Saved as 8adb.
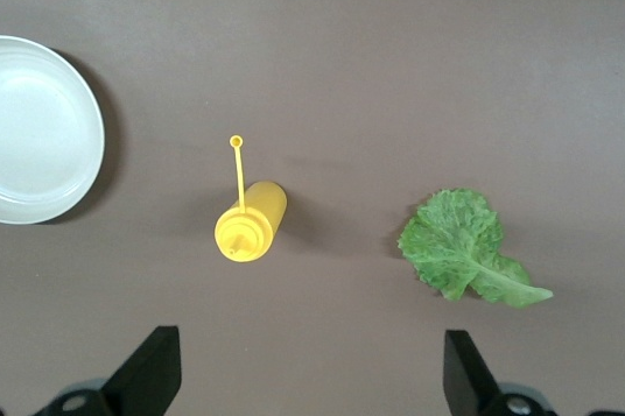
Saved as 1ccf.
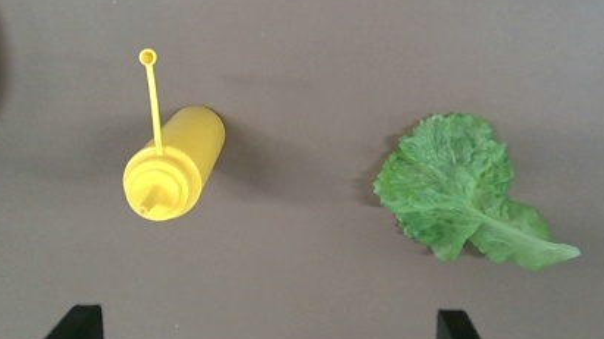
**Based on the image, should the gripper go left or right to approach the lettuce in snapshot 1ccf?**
Right.

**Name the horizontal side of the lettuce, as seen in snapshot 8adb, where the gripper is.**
Left.

